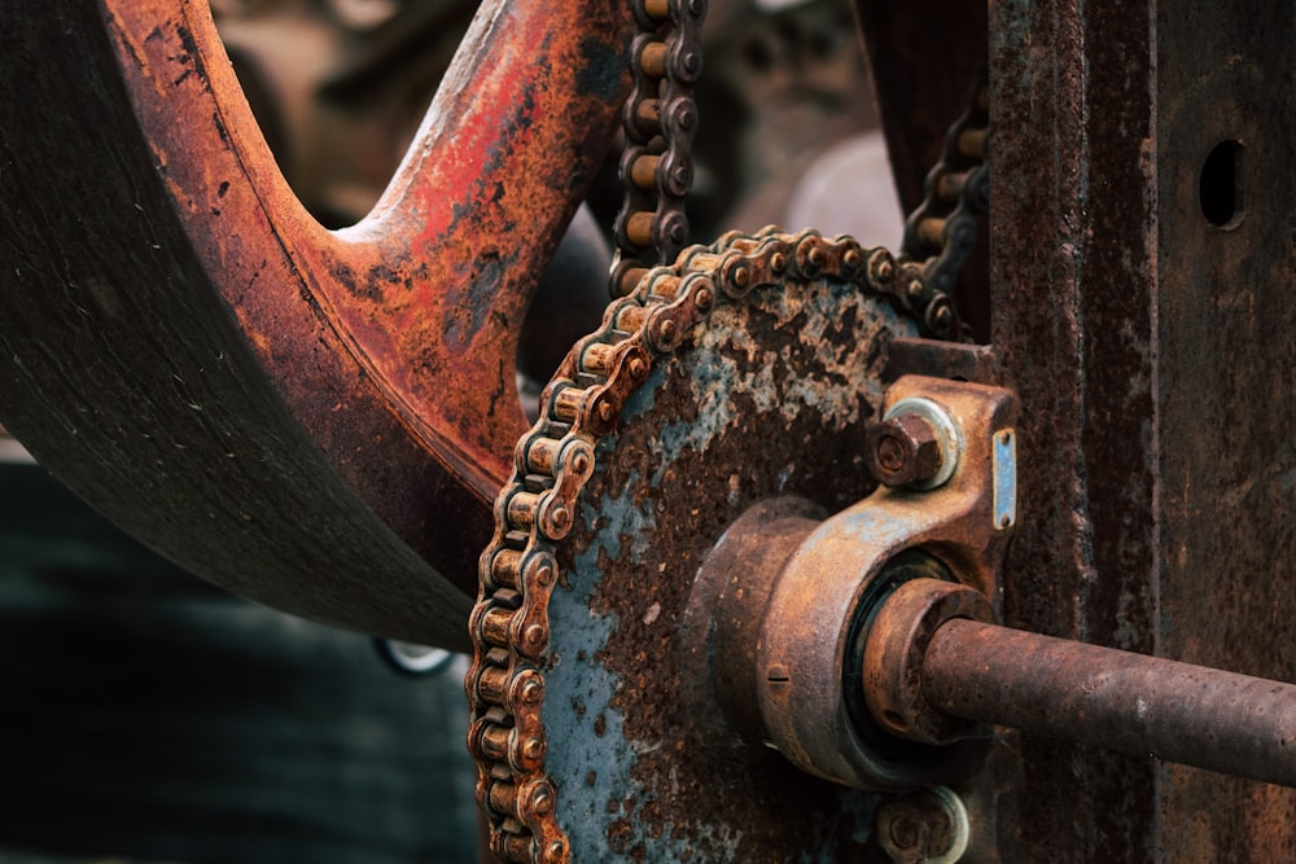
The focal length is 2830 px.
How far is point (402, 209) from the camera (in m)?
0.843
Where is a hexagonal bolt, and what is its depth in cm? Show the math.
Location: (905, 451)
Edge pixels: (868, 457), (940, 443)
Apparent size = sqrt((940 - 868)**2 + (457 - 443)**2) = 73 px
Actual size ~ 2.0 cm
Depth = focal length * actual size / apparent size = 2830 * 2.0 / 73 = 77.5 cm
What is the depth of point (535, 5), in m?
0.868
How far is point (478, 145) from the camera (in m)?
0.859
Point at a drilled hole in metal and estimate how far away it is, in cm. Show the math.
Location: (1222, 185)
Edge pixels: (1220, 227), (1225, 141)
Apparent size = sqrt((1225 - 1220)**2 + (227 - 141)**2) = 86 px
Actual size ~ 2.5 cm
Depth = focal length * actual size / apparent size = 2830 * 2.5 / 86 = 82.3 cm
